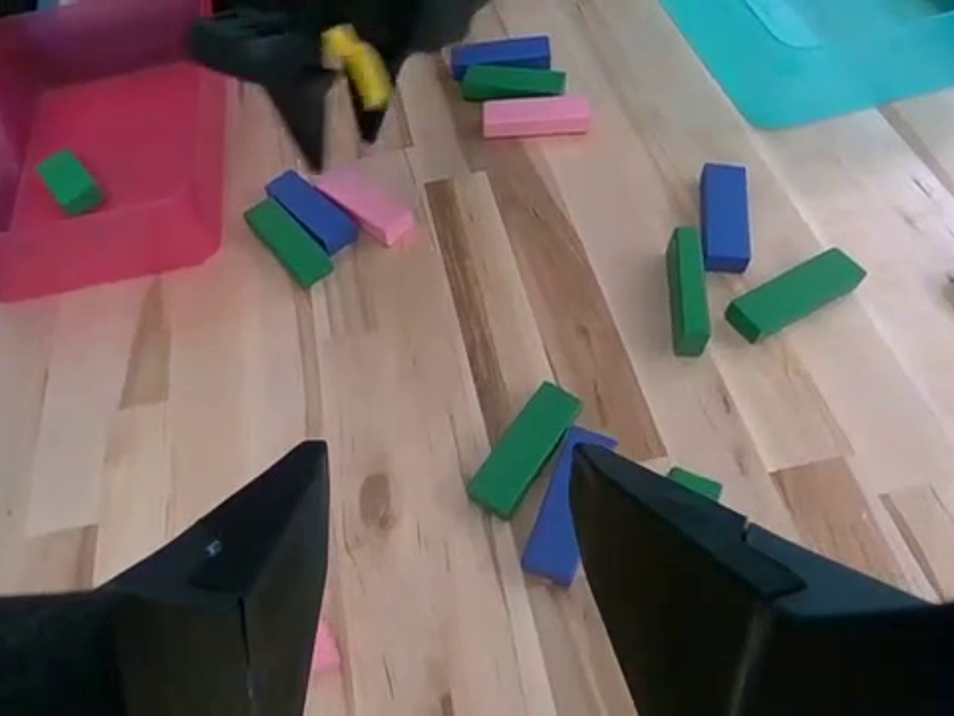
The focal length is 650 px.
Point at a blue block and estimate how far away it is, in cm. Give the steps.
Location: (724, 179)
Edges: (700, 219), (748, 216)
Size in pixels = √((748 − 700)² + (219 − 216)²) = 48 px
True size ≈ 2.7 cm
Depth = focal length × true size ÷ size in pixels = 650 × 2.7 ÷ 48 = 36.6 cm
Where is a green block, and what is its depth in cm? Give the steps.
Location: (499, 486)
Edges: (486, 506), (560, 391)
Size in pixels = √((560 − 486)² + (506 − 391)²) = 137 px
True size ≈ 7.3 cm
Depth = focal length × true size ÷ size in pixels = 650 × 7.3 ÷ 137 = 34.6 cm
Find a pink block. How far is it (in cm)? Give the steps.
Location: (535, 116)
Edges: (483, 119), (588, 114)
Size in pixels = √((588 − 483)² + (119 − 114)²) = 105 px
True size ≈ 7.3 cm
Depth = focal length × true size ÷ size in pixels = 650 × 7.3 ÷ 105 = 45.2 cm
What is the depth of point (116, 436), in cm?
38.2
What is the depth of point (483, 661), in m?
0.29
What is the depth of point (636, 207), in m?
0.42
